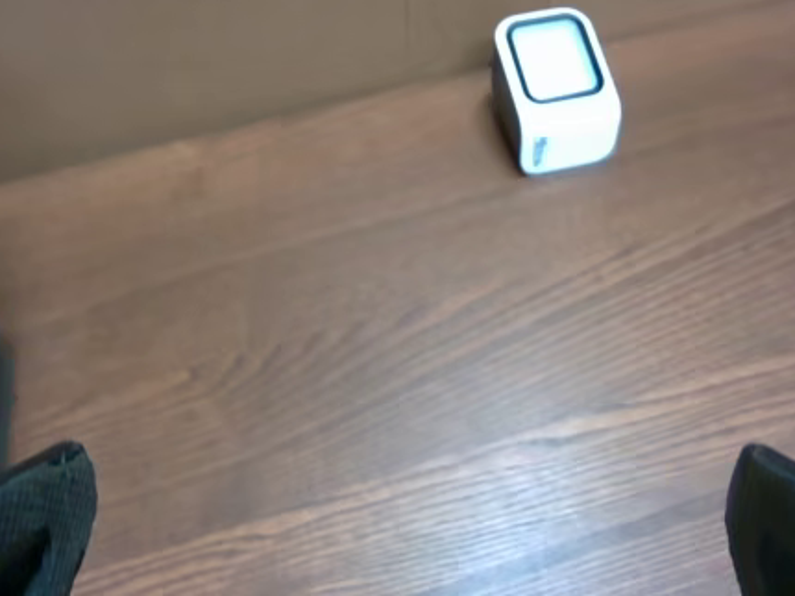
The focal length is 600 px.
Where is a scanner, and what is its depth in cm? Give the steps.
Pixel: (555, 87)
Edges: (534, 12), (573, 167)
Apparent size = sqrt((573 - 534)^2 + (167 - 12)^2) = 160 px
True size ≈ 14.0 cm
Depth = focal length * true size / apparent size = 600 * 14.0 / 160 = 52.5 cm
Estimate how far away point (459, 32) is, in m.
0.600
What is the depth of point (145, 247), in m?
0.521
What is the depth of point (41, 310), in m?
0.490
